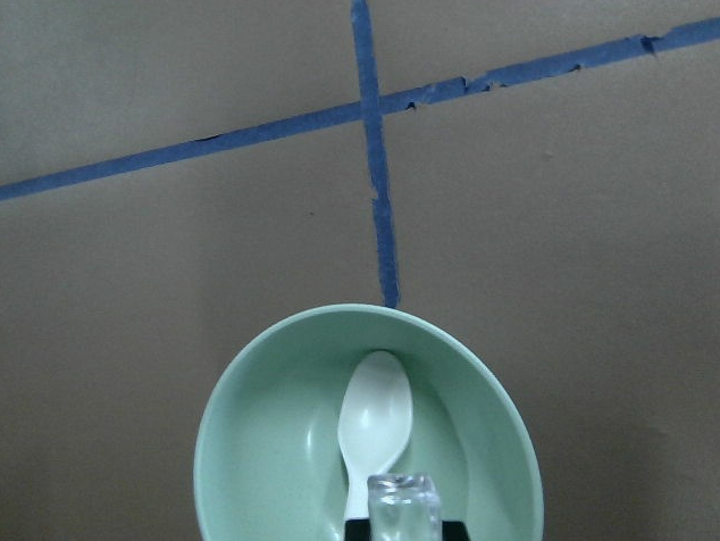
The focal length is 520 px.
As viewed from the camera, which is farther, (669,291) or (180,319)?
(180,319)

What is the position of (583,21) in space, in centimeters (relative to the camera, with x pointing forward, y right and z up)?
(23.8, 10.2, 11.4)

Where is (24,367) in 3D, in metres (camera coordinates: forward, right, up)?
(0.323, -0.207, -0.060)

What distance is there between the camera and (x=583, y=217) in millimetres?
231

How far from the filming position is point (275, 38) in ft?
0.94

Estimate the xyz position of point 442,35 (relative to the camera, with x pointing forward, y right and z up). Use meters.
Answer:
(0.258, 0.041, 0.116)

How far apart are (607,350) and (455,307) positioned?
0.218 feet

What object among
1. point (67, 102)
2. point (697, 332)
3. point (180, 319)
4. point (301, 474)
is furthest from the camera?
point (67, 102)

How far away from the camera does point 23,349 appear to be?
0.32m

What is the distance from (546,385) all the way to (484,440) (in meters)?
0.04

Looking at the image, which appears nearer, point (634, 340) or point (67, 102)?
point (634, 340)

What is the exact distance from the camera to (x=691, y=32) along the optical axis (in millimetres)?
224

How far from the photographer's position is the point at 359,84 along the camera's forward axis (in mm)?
269

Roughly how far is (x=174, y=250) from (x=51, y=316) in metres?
0.10

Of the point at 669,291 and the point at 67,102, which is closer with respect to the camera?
the point at 669,291

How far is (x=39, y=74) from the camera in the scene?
340mm

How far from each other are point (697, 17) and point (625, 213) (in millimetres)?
89

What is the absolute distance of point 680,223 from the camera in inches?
8.63

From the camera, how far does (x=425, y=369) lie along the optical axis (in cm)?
22.5

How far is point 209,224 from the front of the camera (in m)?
0.29

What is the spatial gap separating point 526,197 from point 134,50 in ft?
0.81

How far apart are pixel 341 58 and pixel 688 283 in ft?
0.64

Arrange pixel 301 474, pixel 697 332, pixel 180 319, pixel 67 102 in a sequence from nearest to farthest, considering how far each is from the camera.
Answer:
pixel 697 332
pixel 301 474
pixel 180 319
pixel 67 102
